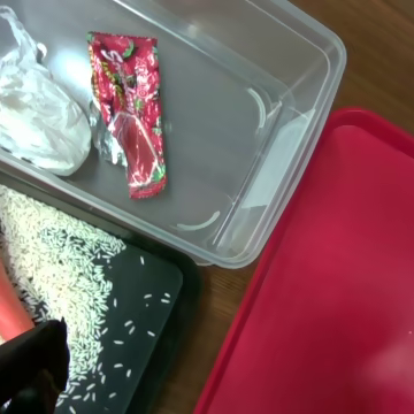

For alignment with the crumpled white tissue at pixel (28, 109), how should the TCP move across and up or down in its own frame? Shift 15.7 cm to the left and 2.0 cm up.
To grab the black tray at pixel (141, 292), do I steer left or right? From what I can see, left.
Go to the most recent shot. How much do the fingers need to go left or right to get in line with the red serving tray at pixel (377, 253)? I'd say 12.6 cm to the right.
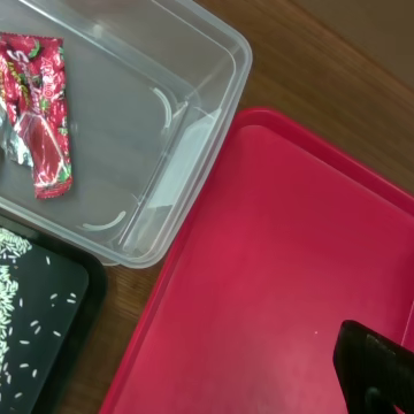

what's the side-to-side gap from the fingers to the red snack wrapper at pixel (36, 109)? 10.0 cm to the left, roughly.
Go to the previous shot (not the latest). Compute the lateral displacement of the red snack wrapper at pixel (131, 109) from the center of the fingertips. 9.9 cm to the left to line up with the red snack wrapper at pixel (131, 109).
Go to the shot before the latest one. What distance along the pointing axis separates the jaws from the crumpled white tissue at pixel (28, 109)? Approx. 19.3 cm.
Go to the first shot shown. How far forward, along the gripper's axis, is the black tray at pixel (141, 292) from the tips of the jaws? About 17.5 cm.
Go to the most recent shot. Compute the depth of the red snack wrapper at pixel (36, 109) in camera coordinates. Roughly 30.8 cm from the viewpoint.
